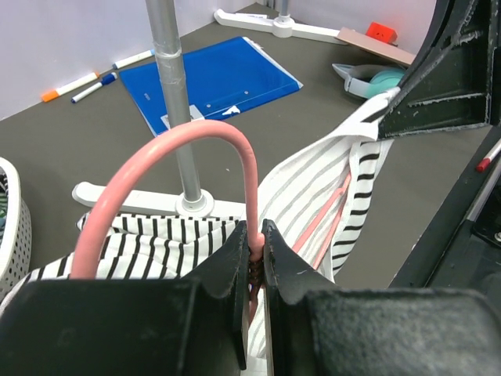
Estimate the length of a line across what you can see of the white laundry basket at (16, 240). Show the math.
Actual size: about 14.5 cm
Opposite edges: (15, 170), (15, 283)
Apparent size = 283 - 170 = 113 px
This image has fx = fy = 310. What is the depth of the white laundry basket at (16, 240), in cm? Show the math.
Distance from the camera = focal length * actual size / apparent size = 310 * 14.5 / 113 = 39.8 cm
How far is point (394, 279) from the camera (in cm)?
41.8
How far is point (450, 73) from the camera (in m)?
0.21
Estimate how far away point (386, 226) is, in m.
0.46
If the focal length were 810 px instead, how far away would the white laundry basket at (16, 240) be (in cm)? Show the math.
Distance from the camera = focal length * actual size / apparent size = 810 * 14.5 / 113 = 103.9 cm
